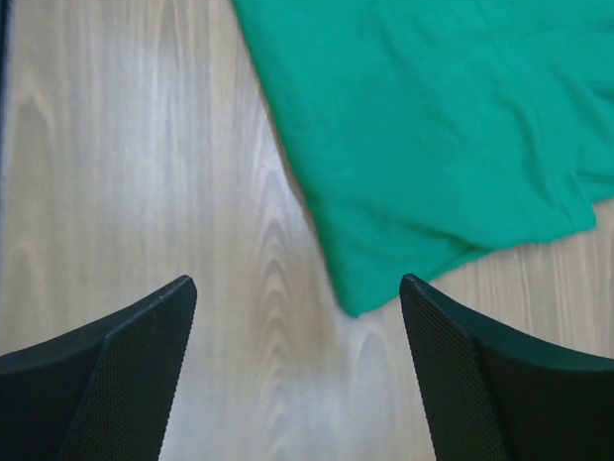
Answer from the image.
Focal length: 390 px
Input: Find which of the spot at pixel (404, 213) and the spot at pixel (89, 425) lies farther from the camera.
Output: the spot at pixel (404, 213)
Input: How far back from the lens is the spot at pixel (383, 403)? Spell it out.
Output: twenty-eight centimetres
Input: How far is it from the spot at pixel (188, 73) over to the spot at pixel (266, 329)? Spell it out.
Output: twenty centimetres
